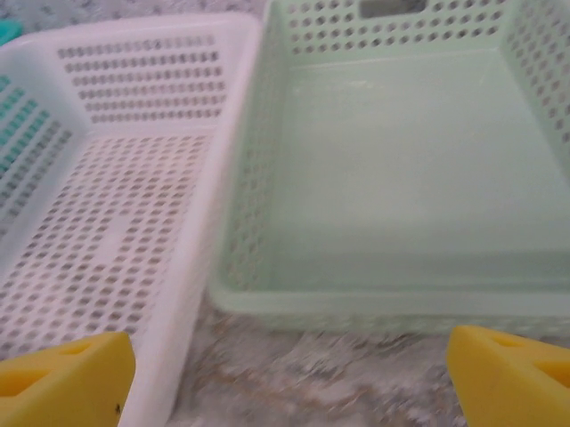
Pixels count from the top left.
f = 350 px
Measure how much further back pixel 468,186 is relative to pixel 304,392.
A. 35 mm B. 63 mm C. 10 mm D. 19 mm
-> B
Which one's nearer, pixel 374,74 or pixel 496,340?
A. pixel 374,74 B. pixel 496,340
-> B
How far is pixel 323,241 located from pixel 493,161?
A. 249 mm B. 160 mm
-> B
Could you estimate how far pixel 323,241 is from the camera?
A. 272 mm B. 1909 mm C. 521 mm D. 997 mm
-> A
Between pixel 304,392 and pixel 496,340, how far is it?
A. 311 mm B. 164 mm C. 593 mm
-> B
